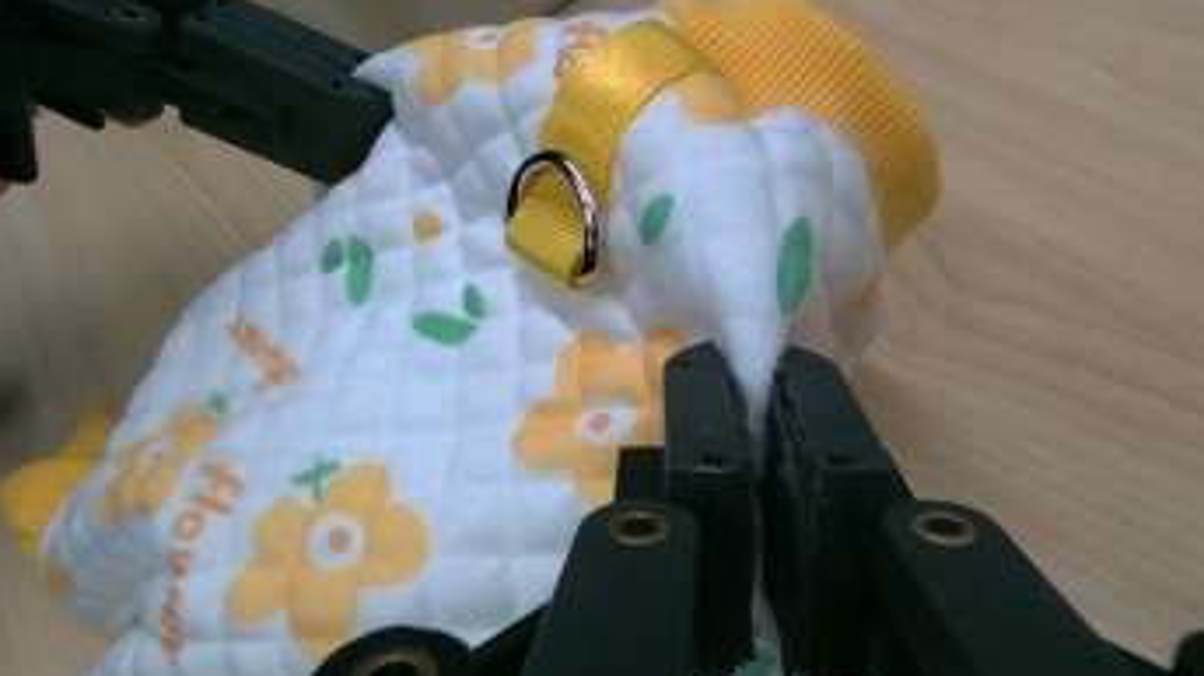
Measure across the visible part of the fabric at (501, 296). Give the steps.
Physical size: about 15.2 cm
Edge pixels: (92, 618), (841, 29)
Apparent size = sqrt((841 - 92)^2 + (618 - 29)^2) = 953 px
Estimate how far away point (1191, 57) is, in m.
0.244
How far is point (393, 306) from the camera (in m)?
0.122
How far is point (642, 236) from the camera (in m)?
0.094
